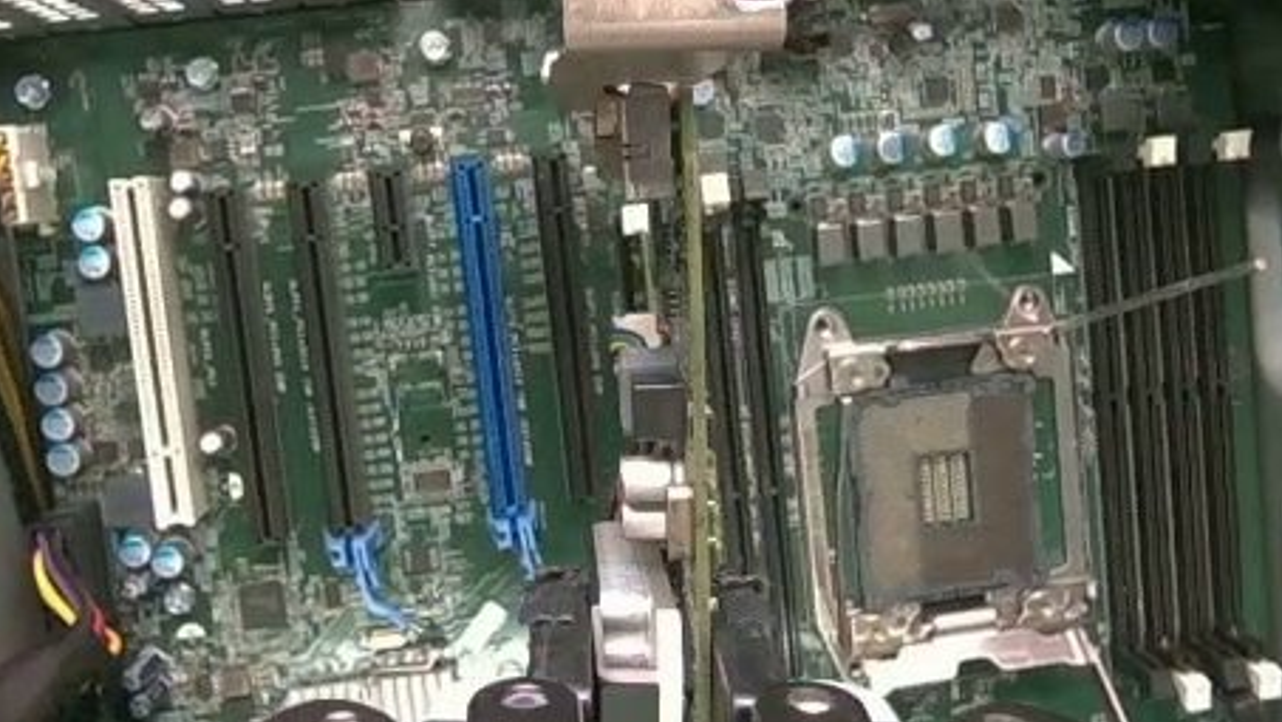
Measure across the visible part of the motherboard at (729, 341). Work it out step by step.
True size ≈ 31.6 cm
Endpoints: (39, 376), (1244, 315)
Size in pixels = √((1244 − 39)² + (376 − 315)²) = 1207 px
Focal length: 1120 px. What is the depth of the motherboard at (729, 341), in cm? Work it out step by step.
Distance = focal length × true size ÷ size in pixels = 1120 × 31.6 ÷ 1207 = 29.3 cm
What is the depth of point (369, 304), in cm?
28.3
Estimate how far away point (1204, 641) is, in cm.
30.1
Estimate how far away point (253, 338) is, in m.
0.276
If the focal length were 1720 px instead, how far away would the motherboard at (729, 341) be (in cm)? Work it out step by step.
Distance = focal length × true size ÷ size in pixels = 1720 × 31.6 ÷ 1207 = 45.0 cm
